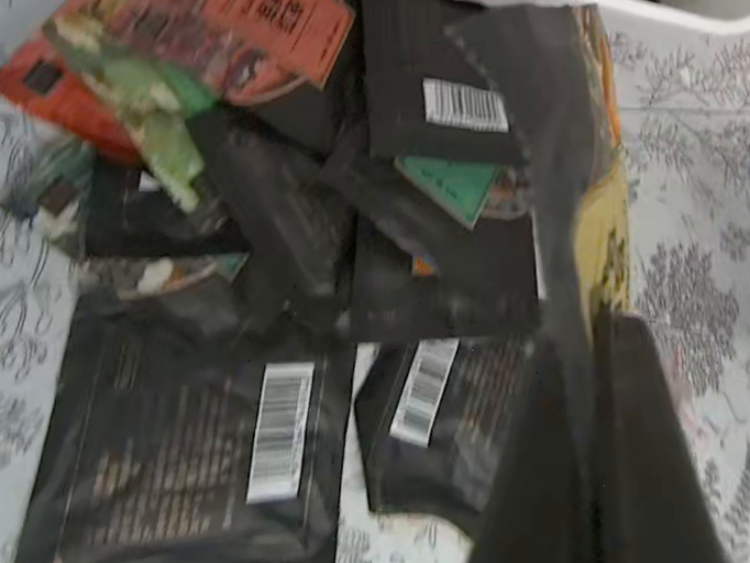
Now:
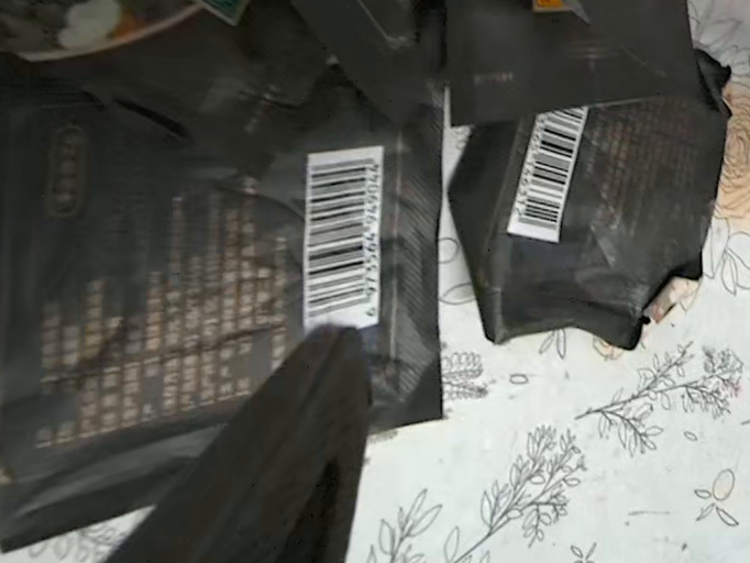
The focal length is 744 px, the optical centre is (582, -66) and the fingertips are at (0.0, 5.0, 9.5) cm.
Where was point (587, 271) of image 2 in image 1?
[457, 474]
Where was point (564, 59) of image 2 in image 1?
[433, 305]
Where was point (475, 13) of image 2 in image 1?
[373, 273]
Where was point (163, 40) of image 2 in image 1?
[191, 288]
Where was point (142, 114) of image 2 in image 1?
[173, 332]
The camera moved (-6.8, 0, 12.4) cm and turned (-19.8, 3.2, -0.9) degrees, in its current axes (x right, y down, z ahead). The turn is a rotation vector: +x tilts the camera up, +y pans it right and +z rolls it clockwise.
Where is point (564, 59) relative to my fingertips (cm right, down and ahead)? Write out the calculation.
In image 1: (433, 305)
Lens distortion: small
Corrected for the turn = (433, 305) rotated by (19.8, -3.2, 0.9) degrees = (403, 22)
Parallax in x = 403 - 564 = -161 px
Pixels from centre = 403 - 582 = -179 px
Depth = (focal length * move right - pixels from centre * move ahead) / parallax = (744 * (-6.8) - (-179) * 12.4) / (-161) = (-5059.2 - (-2219.6)) / (-161) = -2839.6 / (-161) = 17.6 cm
Right of the camera: about -0.4 cm
Down from the camera: about 2.8 cm
From the fingertips = (right, down, depth) - fingertips = (-0.4, 2.8, 17.6) - (0.0, 5.0, 9.5) = (-0.4, -2.2, 8.1) cm
If I closed now, would that point be between the fingertips? no
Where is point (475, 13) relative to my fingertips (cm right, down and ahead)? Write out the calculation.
In image 1: (373, 273)
Lens distortion: small
Corrected for the turn = (373, 273) rotated by (19.8, -3.2, 0.9) degrees = (345, -5)
Parallax in x = 345 - 475 = -130 px
Pixels from centre = 345 - 582 = -237 px
Depth = (focal length * move right - pixels from centre * move ahead) / parallax = (744 * (-6.8) - (-237) * 12.4) / (-130) = (-5059.2 - (-2938.8)) / (-130) = -2120.4 / (-130) = 16.3 cm
Right of the camera = (x - centre x) * depth / focal length = (475 - 582) * 16.3 / 744 = -2.3 cm
Down from the camera = (y - centre y) * depth / focal length = (13 - (-66)) * 16.3 / 744 = 1.7 cm
From the fingertips = (right, down, depth) - fingertips = (-2.3, 1.7, 16.3) - (0.0, 5.0, 9.5) = (-2.3, -3.3, 6.8) cm
If I closed now, would that point be between the fingertips? no
